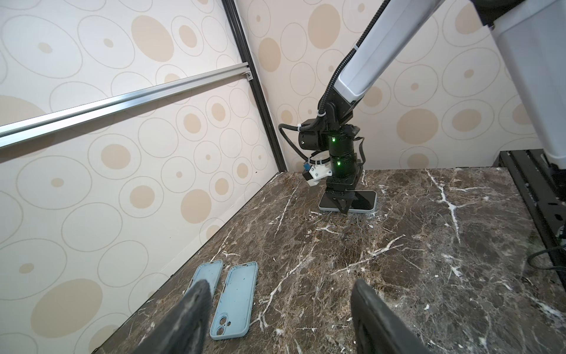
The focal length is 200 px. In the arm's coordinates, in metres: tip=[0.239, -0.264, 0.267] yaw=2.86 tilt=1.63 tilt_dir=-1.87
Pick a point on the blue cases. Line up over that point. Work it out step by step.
Blue cases: pixel (235, 300)
Where the gripper would land: below the picture
Error right in the picture ≈ -0.180 m
Error up in the picture ≈ 0.216 m
Picture right, in the arm's axes = (cos(yaw), sin(yaw)) = (cos(2.86), sin(2.86)) = (-0.961, 0.278)
Picture up, in the arm's axes = (-sin(yaw), cos(yaw)) = (-0.278, -0.961)
Move = error right * picture right + error up * picture up = -0.180 * (-0.961, 0.278) + 0.216 * (-0.278, -0.961) = (0.113, -0.258) m
New position = tip + move = (0.239, -0.264) + (0.113, -0.258) = (0.352, -0.522) m
Distance to move = sqrt(0.113^2 + (-0.258)^2) = 0.282 m
Lined up to begin with (within 0.02 m)? 0.282 >= 0.02, so no
